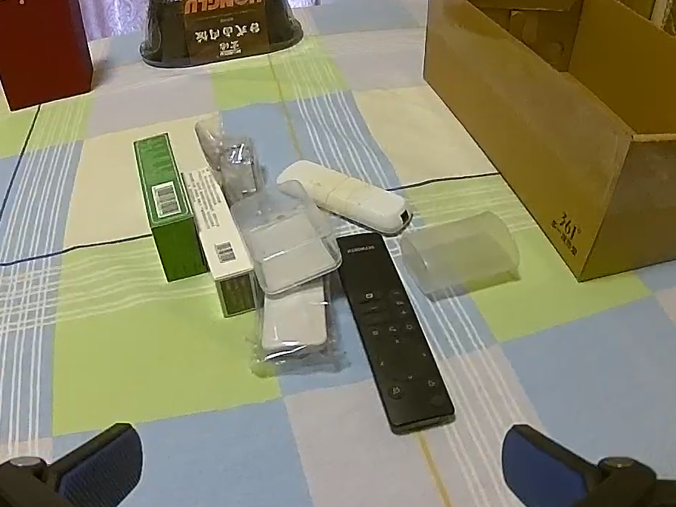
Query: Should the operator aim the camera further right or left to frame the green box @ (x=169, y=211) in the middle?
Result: left
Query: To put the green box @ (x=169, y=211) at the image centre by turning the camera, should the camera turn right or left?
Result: left
